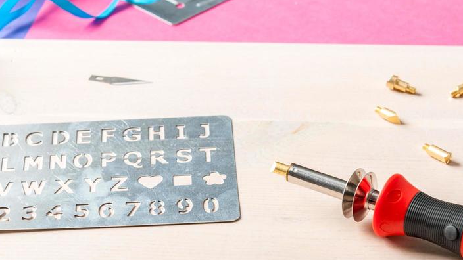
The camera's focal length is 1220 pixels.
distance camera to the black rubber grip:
45 cm
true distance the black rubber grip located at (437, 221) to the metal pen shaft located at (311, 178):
5 cm
